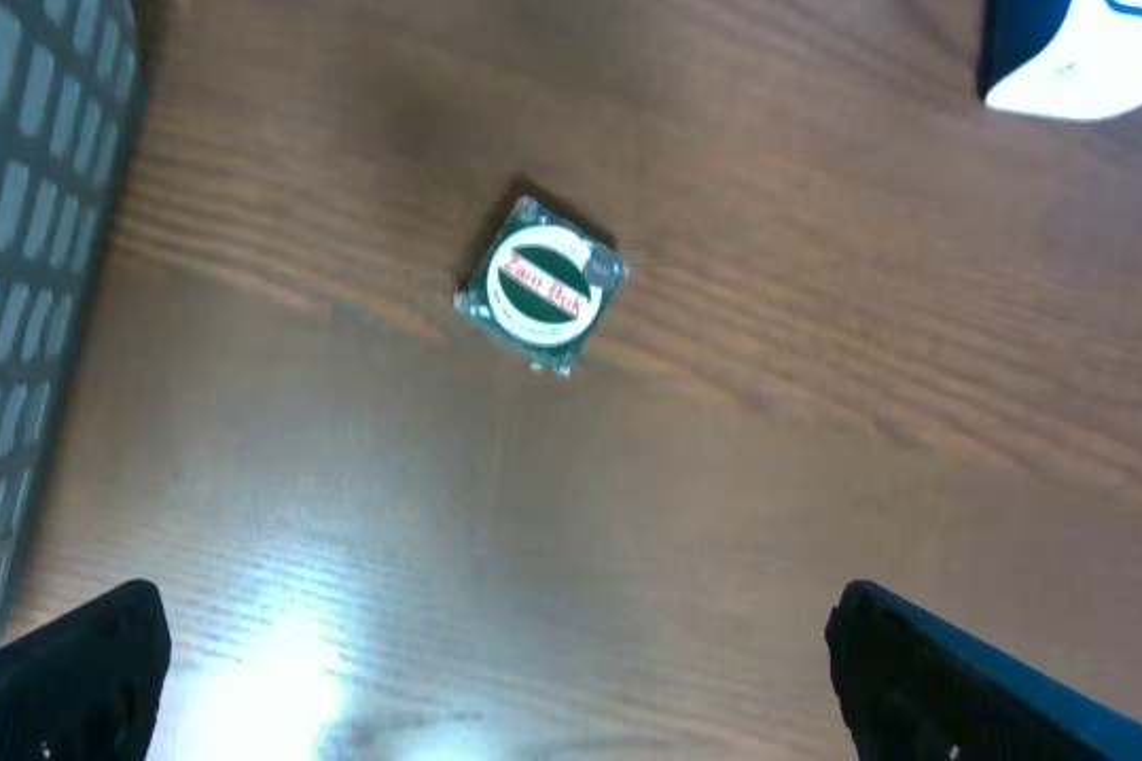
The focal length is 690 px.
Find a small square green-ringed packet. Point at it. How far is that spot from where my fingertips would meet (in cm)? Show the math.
Where the fingertips would meet: pixel (486, 624), depth ≈ 9.5 cm
Small square green-ringed packet: pixel (537, 293), depth ≈ 32.6 cm
Forward = object depth - fingertip depth = 32.6 - 9.5 = 23.1 cm
Right of the fingertips ≈ 2.1 cm
Down from the fingertips ≈ -7.5 cm
Distance = sqrt(forward^2 + right^2 + down^2) = sqrt(23.1^2 + 2.1^2 + (-7.5)^2) = 24.4 cm
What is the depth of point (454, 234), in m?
0.347
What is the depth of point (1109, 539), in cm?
39.9
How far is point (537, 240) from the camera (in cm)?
32.6
